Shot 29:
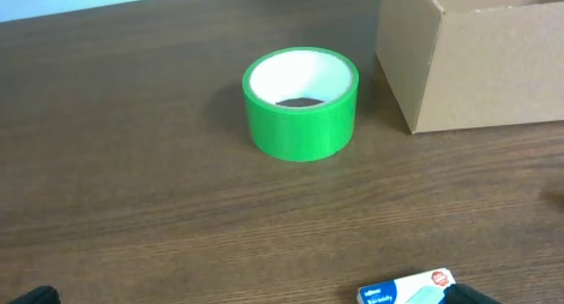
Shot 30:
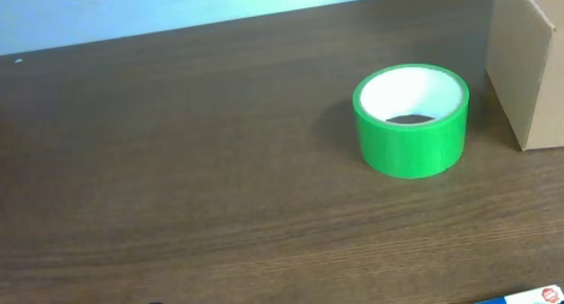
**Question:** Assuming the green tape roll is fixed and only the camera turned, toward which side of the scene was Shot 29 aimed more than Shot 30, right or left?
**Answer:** right

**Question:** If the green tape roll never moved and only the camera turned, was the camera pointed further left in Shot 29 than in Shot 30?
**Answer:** no

